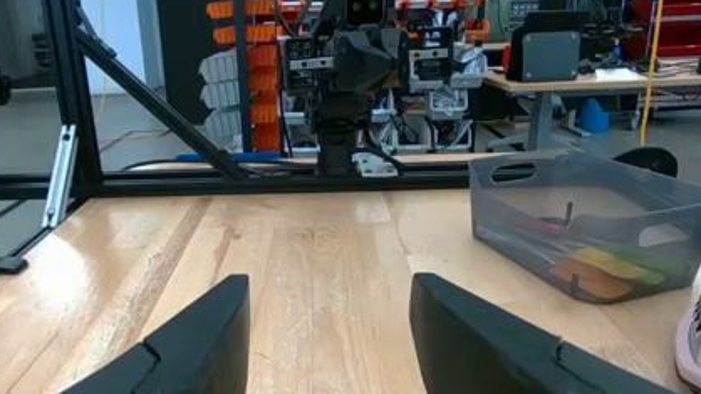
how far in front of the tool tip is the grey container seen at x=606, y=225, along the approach Projected onto the approach axis, the distance from the fingertips to the grey container seen at x=606, y=225 comes to 30.2 cm.
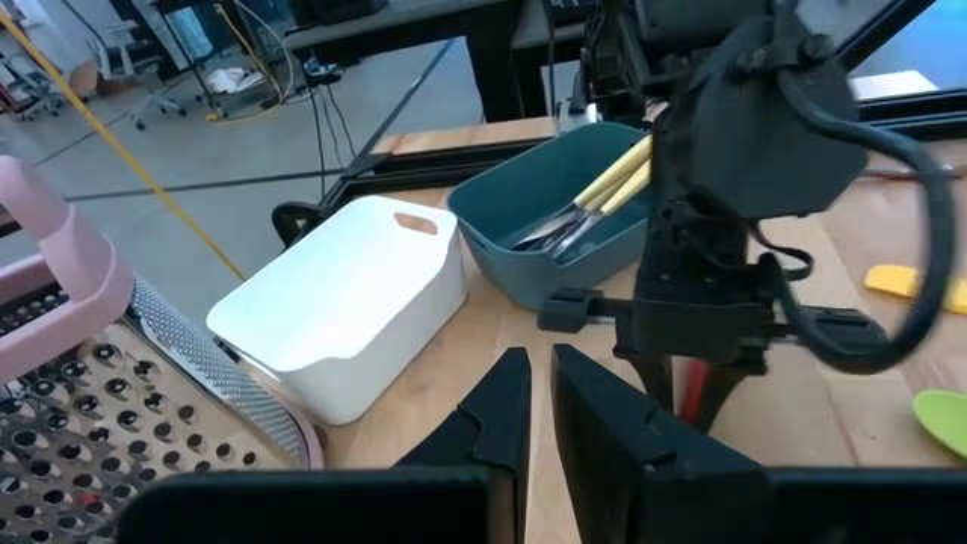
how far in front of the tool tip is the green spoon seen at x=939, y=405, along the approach Projected onto the approach axis, the distance from the fingertips to the green spoon seen at x=939, y=405 comes to 14.7 cm.
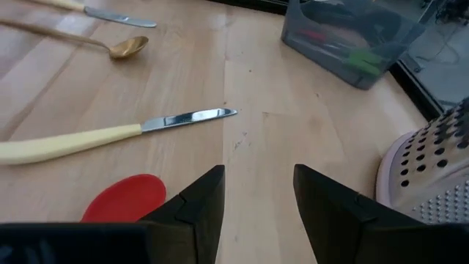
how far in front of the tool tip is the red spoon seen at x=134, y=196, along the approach Projected onto the approach axis, the distance from the fingertips to the red spoon seen at x=134, y=196 comes to 5.4 cm.
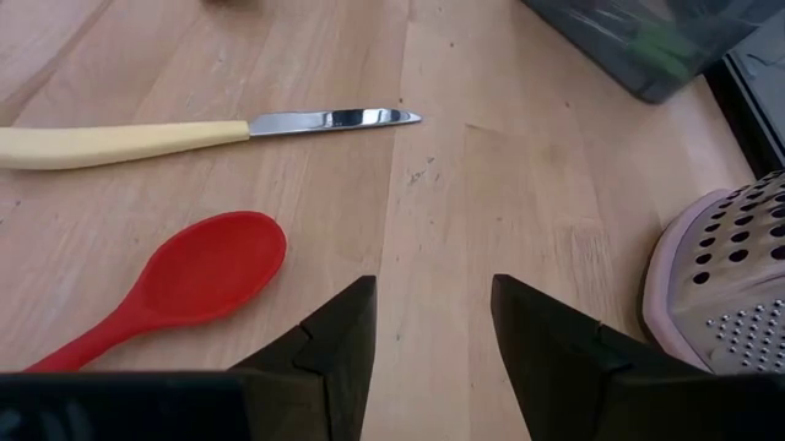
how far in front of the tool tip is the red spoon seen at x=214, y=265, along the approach Projected onto the approach axis, the distance from the fingertips to the red spoon seen at x=214, y=265 comes to 5.5 cm.
